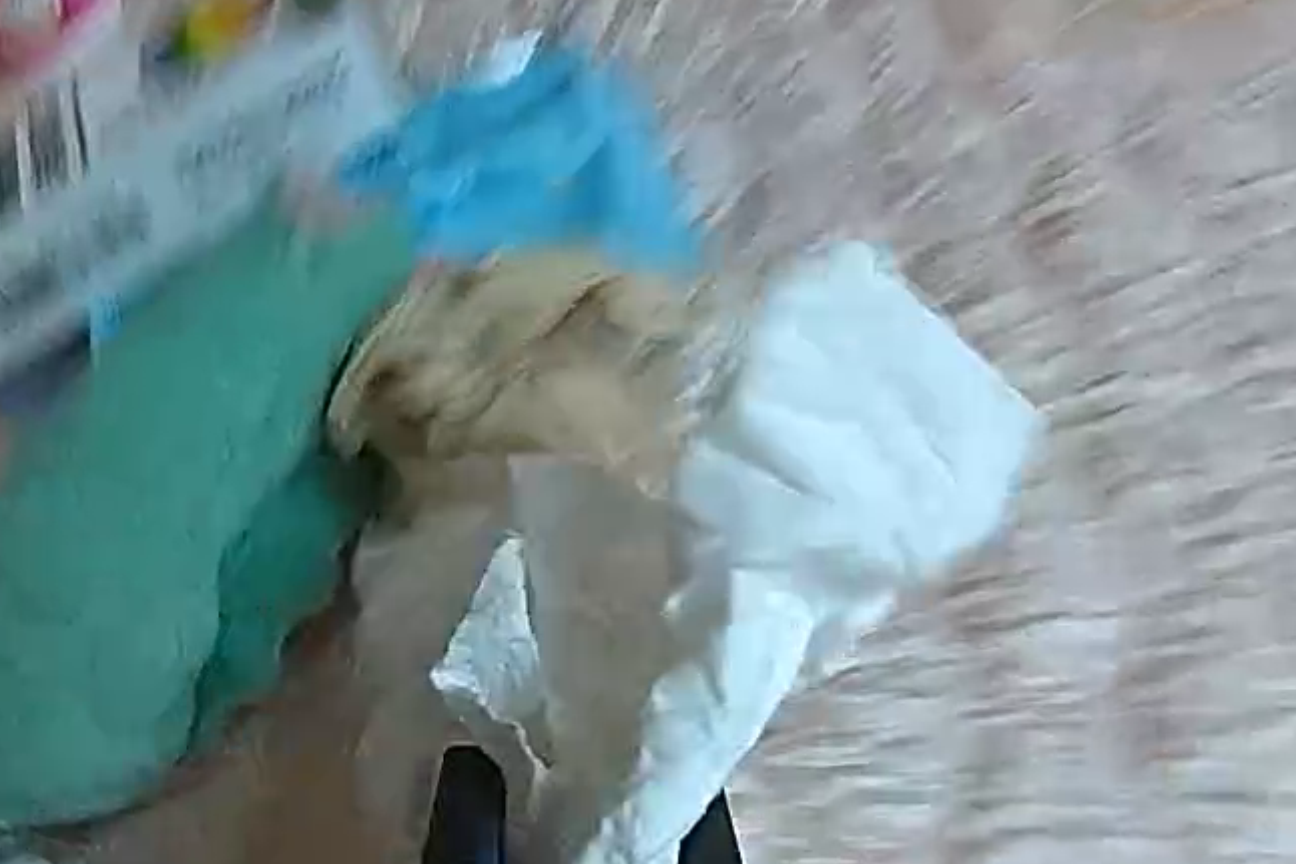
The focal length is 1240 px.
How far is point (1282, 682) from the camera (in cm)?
14.7
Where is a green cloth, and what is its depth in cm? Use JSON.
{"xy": [141, 538], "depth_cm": 16.4}
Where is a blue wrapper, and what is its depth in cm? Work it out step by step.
Pixel: (528, 157)
Endpoints: (373, 143), (668, 155)
Apparent size = √((668 − 373)² + (155 − 143)²) = 295 px
True size ≈ 5.7 cm
Distance = focal length × true size / apparent size = 1240 × 5.7 / 295 = 24.0 cm
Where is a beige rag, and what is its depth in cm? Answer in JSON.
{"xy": [522, 355], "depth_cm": 17.7}
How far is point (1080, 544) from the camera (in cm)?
17.0
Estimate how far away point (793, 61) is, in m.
0.255
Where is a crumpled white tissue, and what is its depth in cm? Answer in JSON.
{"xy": [781, 538], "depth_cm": 10.4}
